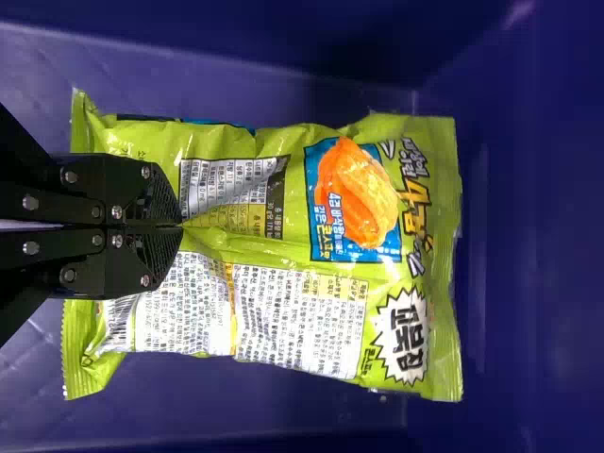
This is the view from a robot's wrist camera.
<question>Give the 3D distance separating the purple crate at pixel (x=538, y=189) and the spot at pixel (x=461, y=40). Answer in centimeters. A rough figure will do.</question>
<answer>11 centimeters</answer>
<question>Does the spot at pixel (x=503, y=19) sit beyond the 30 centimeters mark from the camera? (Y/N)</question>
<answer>N</answer>
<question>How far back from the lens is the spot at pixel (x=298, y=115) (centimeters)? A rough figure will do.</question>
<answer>26 centimeters</answer>
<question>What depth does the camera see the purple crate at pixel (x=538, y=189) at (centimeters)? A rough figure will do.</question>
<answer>20 centimeters</answer>
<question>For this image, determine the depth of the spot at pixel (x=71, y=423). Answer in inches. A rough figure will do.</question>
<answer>9 inches</answer>
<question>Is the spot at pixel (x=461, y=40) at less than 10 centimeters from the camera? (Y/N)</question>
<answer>N</answer>
